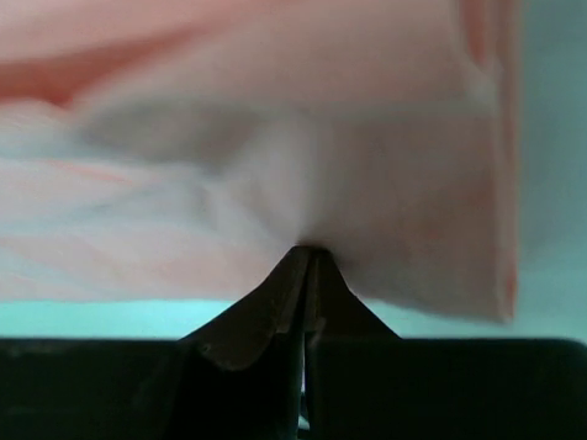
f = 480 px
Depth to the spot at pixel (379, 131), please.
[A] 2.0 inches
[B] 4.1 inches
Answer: [B] 4.1 inches
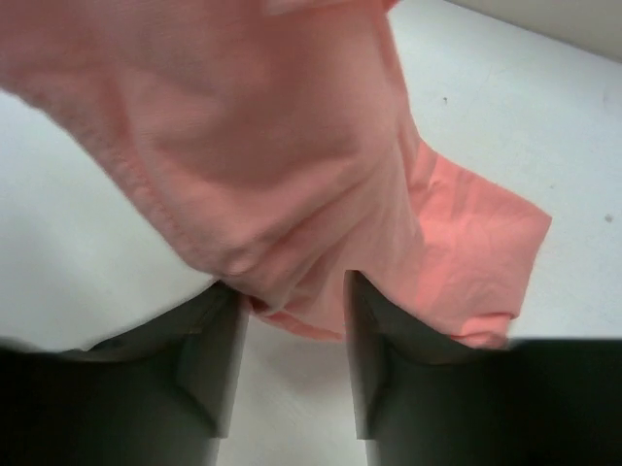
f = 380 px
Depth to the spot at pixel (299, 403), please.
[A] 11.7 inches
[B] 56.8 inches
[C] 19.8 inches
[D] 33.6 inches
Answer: [A] 11.7 inches
